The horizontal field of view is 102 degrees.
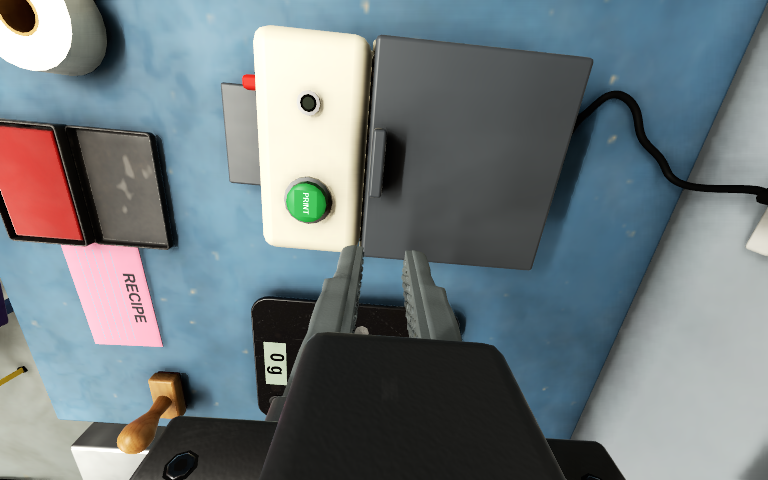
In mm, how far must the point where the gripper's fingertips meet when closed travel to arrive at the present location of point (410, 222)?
57

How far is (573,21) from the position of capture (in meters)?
0.244

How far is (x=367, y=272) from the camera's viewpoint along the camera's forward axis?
32.6 cm

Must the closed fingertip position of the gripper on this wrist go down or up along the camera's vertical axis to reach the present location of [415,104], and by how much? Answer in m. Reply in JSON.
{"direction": "up", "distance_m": 0.094}

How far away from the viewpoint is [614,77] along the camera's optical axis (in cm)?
25.9

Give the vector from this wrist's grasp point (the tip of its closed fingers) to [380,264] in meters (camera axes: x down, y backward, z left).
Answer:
(0.013, -0.154, 0.003)

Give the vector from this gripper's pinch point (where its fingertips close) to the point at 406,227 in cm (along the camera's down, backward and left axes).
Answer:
(-2.1, -5.0, -1.6)

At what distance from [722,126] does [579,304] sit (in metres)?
0.200

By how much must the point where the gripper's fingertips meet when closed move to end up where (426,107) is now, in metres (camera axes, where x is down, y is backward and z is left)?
(-0.093, -0.021, -0.026)

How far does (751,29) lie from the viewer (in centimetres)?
24.6

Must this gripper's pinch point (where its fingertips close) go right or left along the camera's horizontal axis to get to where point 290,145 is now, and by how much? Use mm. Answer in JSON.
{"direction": "left", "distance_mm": 59}

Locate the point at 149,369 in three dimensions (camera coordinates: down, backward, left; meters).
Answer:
(0.155, -0.374, 0.281)

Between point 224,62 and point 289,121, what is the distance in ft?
0.393

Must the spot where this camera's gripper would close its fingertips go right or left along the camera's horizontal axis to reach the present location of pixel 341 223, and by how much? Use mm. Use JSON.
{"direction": "left", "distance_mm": 29}

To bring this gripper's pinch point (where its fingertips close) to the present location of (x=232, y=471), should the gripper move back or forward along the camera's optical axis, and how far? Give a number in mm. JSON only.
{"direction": "back", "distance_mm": 119}

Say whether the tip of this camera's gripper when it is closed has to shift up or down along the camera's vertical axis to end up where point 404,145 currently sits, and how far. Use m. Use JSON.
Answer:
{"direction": "up", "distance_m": 0.072}

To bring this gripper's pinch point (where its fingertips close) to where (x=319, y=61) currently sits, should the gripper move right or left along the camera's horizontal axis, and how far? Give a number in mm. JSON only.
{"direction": "left", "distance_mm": 37}

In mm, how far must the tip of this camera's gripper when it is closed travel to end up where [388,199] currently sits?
58

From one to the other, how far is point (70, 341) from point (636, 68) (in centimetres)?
63.2

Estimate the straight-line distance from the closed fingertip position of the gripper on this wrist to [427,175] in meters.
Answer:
0.072
